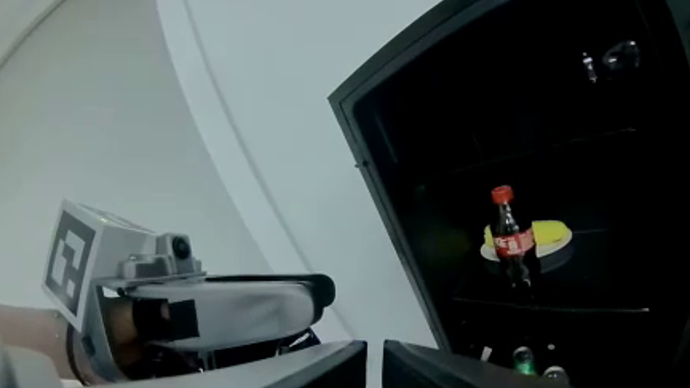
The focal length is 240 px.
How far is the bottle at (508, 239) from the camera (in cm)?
33.4
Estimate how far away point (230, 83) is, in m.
0.588
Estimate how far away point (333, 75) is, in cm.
67.4
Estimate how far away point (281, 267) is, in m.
0.703
